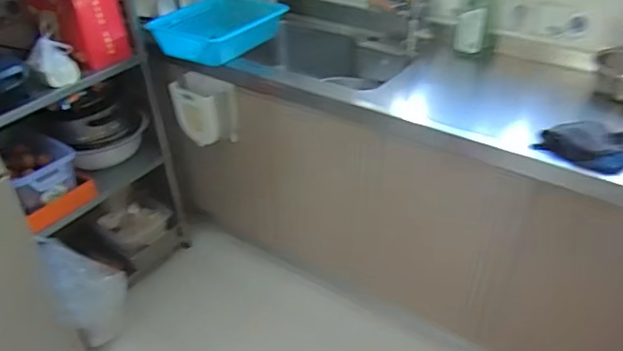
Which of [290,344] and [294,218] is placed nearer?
[290,344]

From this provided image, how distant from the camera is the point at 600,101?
136.5cm

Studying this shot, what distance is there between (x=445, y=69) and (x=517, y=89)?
0.797 ft

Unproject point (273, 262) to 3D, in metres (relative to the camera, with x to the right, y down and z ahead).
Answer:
(-0.142, 0.326, 1.913)

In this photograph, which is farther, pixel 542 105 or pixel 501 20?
pixel 542 105

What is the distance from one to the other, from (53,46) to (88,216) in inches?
22.35

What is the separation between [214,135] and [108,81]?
1.245ft

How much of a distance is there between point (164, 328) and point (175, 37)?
940mm

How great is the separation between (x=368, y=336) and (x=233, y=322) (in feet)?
1.642

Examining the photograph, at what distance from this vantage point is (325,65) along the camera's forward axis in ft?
6.376

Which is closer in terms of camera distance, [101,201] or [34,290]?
[34,290]

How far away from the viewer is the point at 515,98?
1.696 m

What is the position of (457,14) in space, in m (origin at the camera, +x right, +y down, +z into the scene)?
(0.430, -0.471, 1.559)

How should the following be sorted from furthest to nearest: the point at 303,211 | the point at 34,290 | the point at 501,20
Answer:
the point at 303,211 > the point at 501,20 > the point at 34,290

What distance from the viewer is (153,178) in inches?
80.56

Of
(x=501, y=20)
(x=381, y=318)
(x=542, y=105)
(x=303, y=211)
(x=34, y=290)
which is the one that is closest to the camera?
(x=34, y=290)

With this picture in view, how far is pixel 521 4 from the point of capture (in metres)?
1.481

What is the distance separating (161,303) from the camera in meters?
1.790

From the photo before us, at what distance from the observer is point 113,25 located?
155.0cm

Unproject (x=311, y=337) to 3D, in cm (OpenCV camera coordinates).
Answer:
(-0.1, 59.1, 186.0)

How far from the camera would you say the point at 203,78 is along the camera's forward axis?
5.287 ft

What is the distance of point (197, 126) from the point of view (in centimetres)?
161.3

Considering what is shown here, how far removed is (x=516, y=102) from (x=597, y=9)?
374 millimetres
